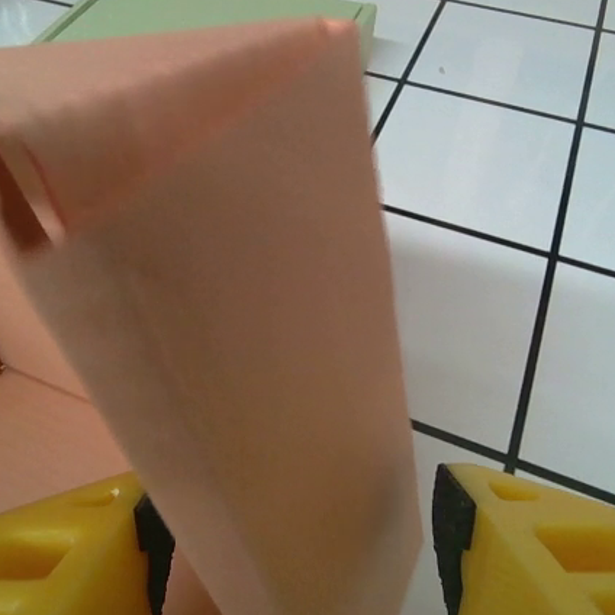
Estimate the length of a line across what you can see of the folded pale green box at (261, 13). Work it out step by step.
Real size ≈ 16.2 cm
Edge pixels: (80, 1), (375, 21)
Size in the image = √((375 - 80)² + (21 - 1)²) = 296 px
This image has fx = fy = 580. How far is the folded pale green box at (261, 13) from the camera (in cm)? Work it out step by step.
Depth = focal length · real size / size in the image = 580 · 16.2 / 296 = 31.7 cm
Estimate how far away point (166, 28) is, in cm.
29.7
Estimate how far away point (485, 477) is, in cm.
8.2
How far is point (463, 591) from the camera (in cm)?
8.0
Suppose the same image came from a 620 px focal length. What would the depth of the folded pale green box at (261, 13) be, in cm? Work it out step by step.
Depth = focal length · real size / size in the image = 620 · 16.2 / 296 = 33.9 cm
